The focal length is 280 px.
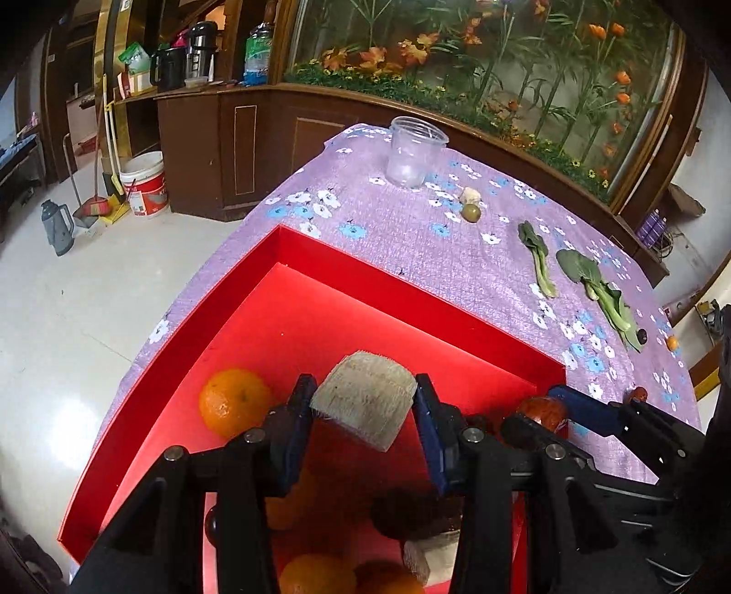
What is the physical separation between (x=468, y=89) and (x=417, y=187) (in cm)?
99.7

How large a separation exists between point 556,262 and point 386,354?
0.329 metres

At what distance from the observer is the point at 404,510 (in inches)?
4.01

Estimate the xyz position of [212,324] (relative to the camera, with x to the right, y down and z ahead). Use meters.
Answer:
(-0.086, 0.009, 0.142)

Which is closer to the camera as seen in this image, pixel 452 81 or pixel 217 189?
pixel 452 81

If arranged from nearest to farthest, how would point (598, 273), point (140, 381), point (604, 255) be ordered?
point (140, 381) < point (598, 273) < point (604, 255)

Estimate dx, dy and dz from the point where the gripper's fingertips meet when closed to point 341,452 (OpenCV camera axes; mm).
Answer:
(-12, 40, 1)

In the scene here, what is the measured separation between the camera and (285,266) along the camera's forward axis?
0.195m

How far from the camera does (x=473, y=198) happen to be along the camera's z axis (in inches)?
13.67

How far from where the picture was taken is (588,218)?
1.056 meters

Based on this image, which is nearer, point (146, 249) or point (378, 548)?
point (378, 548)

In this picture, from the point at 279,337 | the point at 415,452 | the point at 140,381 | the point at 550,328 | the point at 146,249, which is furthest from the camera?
the point at 146,249

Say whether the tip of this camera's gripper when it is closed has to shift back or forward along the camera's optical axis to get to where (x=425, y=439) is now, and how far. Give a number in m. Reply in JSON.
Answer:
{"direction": "back", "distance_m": 0.042}

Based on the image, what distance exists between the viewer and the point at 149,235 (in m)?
1.172

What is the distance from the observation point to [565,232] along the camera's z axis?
1.422 ft

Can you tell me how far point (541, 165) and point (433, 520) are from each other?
137.0 centimetres

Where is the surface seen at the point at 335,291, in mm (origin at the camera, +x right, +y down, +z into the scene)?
(-20, -11, 194)

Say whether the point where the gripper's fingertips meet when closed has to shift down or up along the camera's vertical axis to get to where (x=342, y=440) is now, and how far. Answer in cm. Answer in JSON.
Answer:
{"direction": "down", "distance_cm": 3.5}

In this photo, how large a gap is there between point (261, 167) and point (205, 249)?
495mm

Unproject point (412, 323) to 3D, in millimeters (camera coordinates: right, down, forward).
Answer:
(33, 11, 192)

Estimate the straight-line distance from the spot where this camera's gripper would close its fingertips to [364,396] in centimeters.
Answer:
3.6

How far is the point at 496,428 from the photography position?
6.34 inches

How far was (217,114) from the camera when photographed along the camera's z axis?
876mm

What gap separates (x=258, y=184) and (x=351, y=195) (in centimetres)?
123.7

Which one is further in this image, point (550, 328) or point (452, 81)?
point (452, 81)

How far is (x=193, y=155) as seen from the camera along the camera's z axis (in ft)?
3.407

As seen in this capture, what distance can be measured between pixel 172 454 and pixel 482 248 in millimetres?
324
